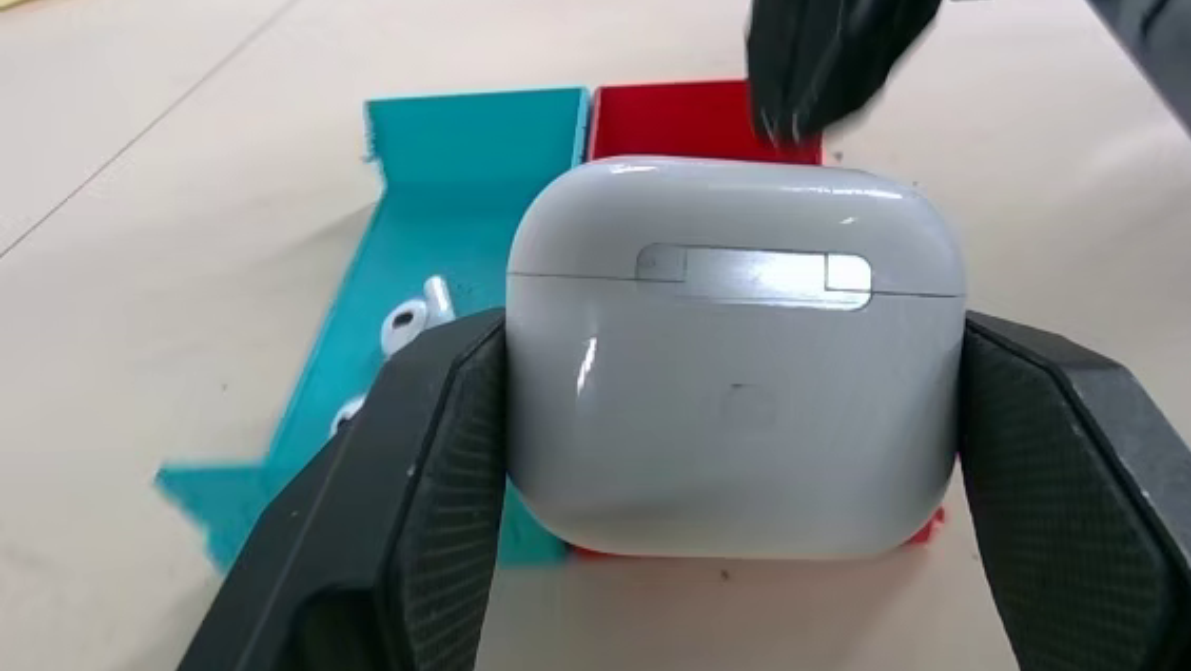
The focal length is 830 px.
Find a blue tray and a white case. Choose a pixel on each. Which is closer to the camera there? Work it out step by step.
Blue tray: pixel (433, 165), depth: about 28.8 cm
White case: pixel (732, 334), depth: about 8.8 cm
Comparison: 8.8 < 28.8
Answer: white case
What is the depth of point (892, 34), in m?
0.16
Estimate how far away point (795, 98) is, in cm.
14.7
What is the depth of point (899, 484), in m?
0.09
